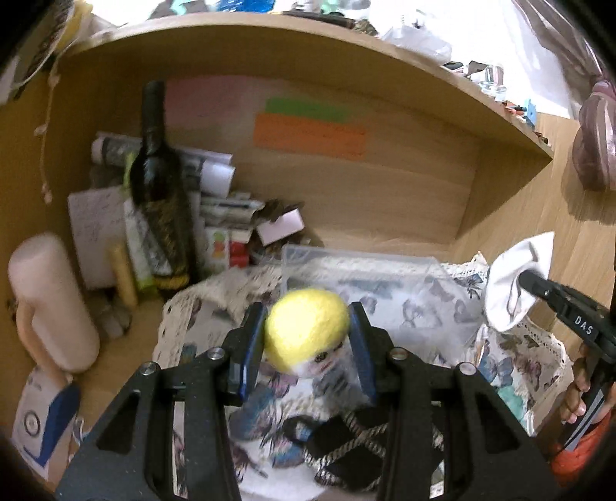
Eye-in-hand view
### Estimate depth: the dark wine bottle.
Roughly 20.7 cm from the viewpoint.

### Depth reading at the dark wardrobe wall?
I don't see a dark wardrobe wall.

